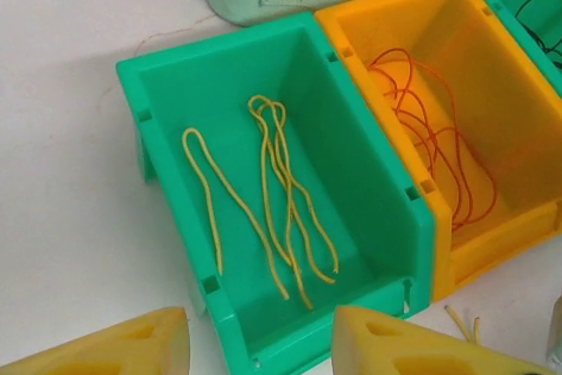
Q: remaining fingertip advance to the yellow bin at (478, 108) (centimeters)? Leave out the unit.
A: 24
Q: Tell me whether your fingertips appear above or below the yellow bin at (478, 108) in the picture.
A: below
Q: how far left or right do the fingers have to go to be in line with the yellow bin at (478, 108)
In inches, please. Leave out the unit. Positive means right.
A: 6
